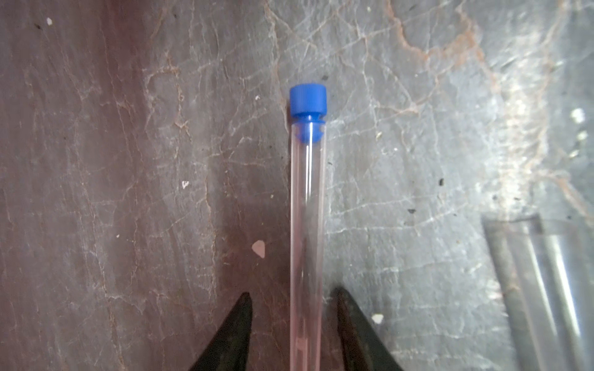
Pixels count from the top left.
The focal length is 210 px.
alignment move for the test tube at (x=312, y=128)? Round it.
Answer: right by 1 centimetre; up by 7 centimetres
Teleop check — nudging the hand 2 centimetres forward, would it still be short of the test tube at (x=312, y=128)? (yes/no)
Answer: yes
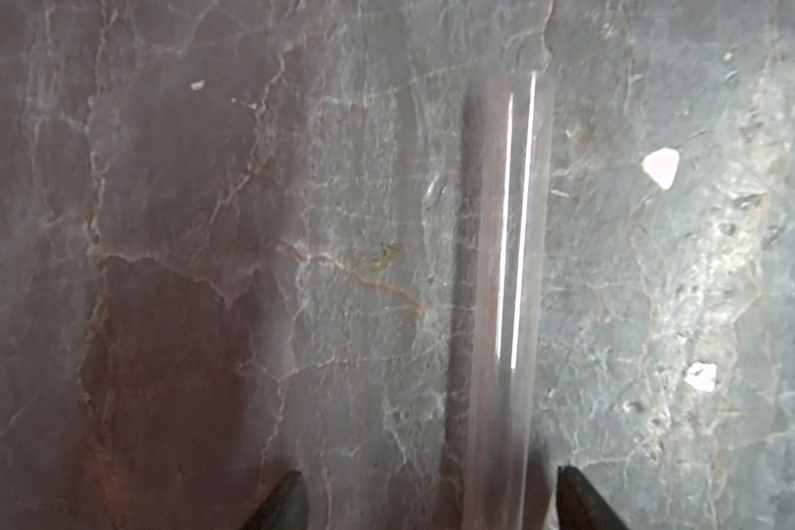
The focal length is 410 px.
alignment move for the test tube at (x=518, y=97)? Round it.
Answer: right by 2 centimetres; up by 8 centimetres
Teleop check — nudging the hand 6 centimetres forward, would it still be short of the test tube? (yes/no)
Answer: no
